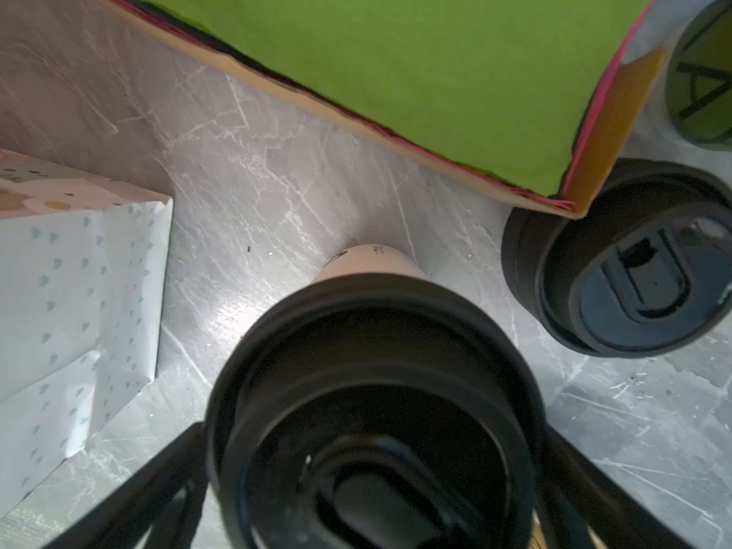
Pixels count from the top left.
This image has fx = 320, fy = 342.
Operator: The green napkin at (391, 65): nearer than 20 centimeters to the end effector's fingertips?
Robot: Yes
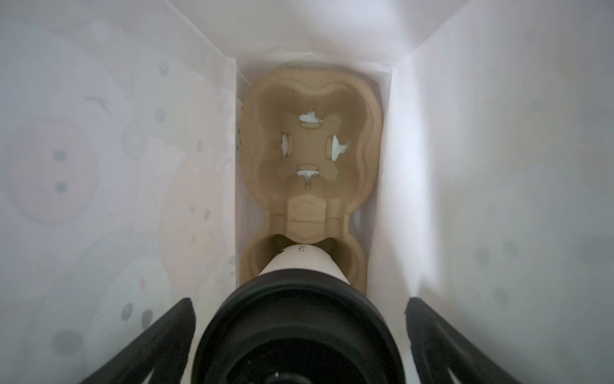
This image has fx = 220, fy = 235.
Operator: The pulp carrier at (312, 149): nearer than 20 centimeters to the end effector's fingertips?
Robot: Yes
